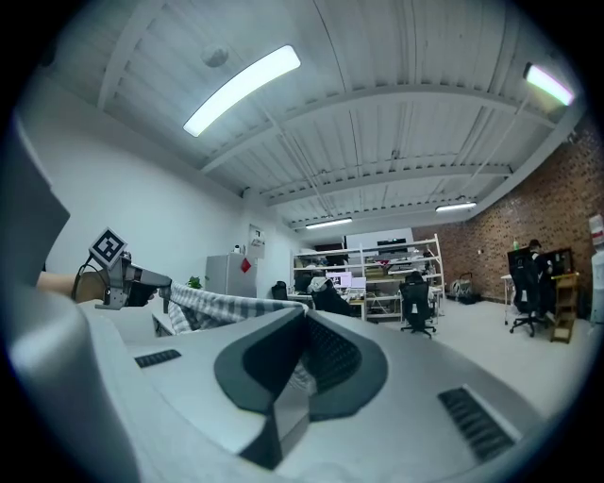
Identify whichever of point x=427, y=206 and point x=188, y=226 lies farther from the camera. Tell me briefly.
It's point x=427, y=206.
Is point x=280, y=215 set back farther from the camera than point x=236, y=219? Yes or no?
yes
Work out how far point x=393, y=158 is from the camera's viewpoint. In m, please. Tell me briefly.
The depth is 1.77 meters.
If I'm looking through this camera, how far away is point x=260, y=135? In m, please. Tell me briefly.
1.29 meters.
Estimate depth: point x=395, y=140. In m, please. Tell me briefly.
Depth: 1.45 meters.
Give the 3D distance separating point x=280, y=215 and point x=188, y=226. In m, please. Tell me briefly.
My estimate is 2.51 meters.
